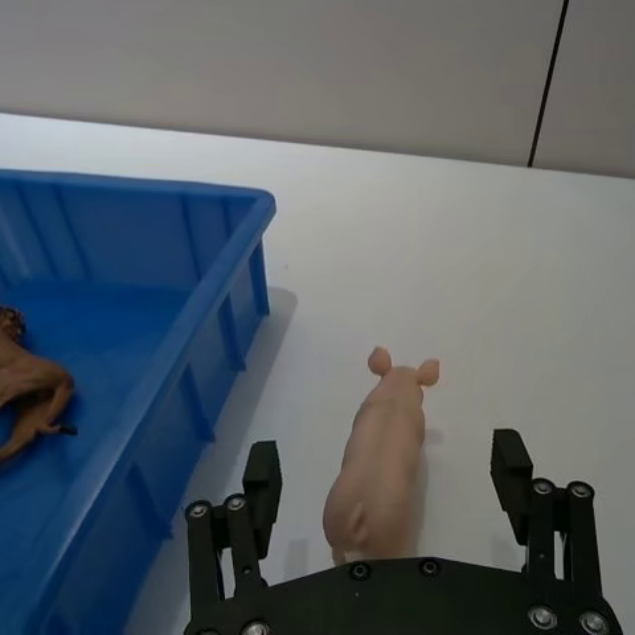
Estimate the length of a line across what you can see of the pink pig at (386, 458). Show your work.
Actual span ~ 2.9 cm
Edge pixels: (344, 453), (423, 464)
Apparent span = sqrt((423 - 344)**2 + (464 - 453)**2) = 80 px
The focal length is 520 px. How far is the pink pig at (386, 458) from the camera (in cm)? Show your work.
Depth = focal length * actual span / apparent span = 520 * 2.9 / 80 = 18.9 cm
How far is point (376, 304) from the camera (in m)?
0.33
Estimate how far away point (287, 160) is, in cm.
48.1
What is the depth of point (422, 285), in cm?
34.3
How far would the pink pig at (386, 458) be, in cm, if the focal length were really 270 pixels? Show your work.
Depth = focal length * actual span / apparent span = 270 * 2.9 / 80 = 9.8 cm
